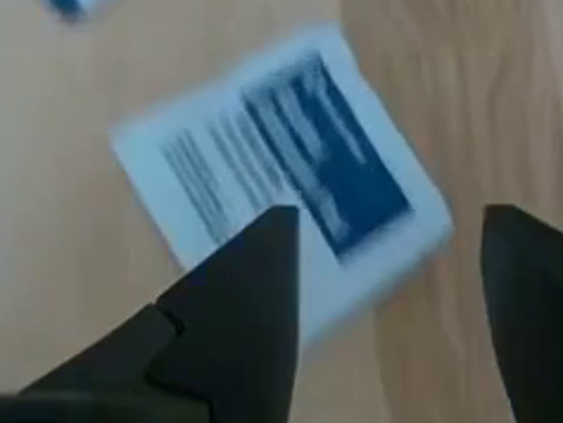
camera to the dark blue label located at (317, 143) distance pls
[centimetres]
Its depth is about 14.9cm.
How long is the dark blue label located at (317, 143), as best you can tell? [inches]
It comes to about 1.4in.
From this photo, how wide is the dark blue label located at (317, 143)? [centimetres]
Roughly 1.7cm.
